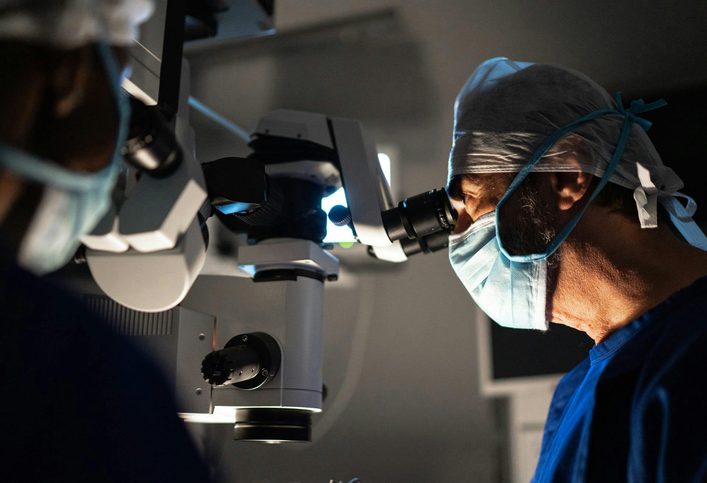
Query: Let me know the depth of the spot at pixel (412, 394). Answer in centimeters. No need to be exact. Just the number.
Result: 127
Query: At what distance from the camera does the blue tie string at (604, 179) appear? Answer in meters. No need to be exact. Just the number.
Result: 0.75
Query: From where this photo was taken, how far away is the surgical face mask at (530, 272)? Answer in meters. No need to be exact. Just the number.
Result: 0.77
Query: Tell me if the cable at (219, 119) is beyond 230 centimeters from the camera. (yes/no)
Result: no
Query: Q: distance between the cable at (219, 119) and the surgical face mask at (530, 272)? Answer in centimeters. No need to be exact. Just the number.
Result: 43
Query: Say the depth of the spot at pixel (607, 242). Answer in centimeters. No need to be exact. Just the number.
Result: 75
